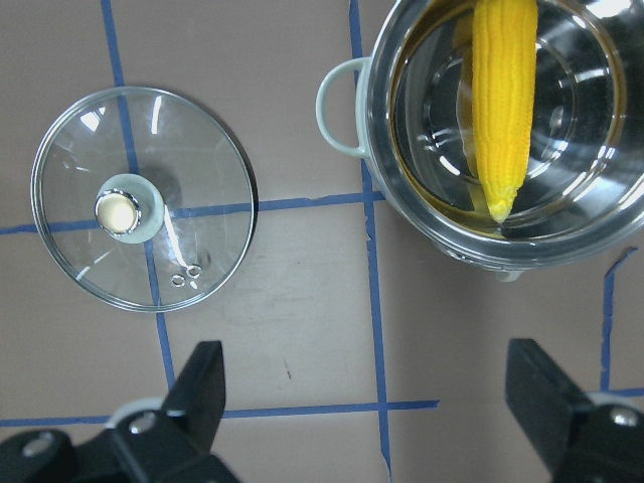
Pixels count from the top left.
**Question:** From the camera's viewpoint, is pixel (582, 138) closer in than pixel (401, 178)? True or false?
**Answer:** false

